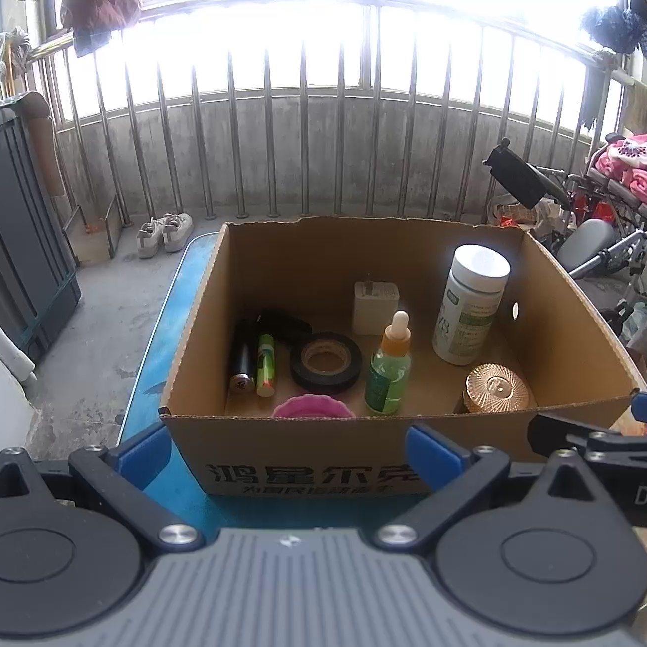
If the black tape roll and the white bottle at <470, 304> were swept rightward together in the camera's view, which of the white bottle at <470, 304> or the black tape roll would be at the back, liable to be bumped from behind?
A: the white bottle
B: the black tape roll
B

If the black tube is towed to the right on screen, is it being pulled toward the green dropper bottle at <388, 371>?
A: yes
B: no
A

If you faced the camera, which of your ears, right or left, would be farther from the copper-lidded jar?
A: right
B: left
A

If the camera photo were rotated 180 degrees, which side of the black tape roll would the copper-lidded jar appear on: left or right?
A: right
B: left
B

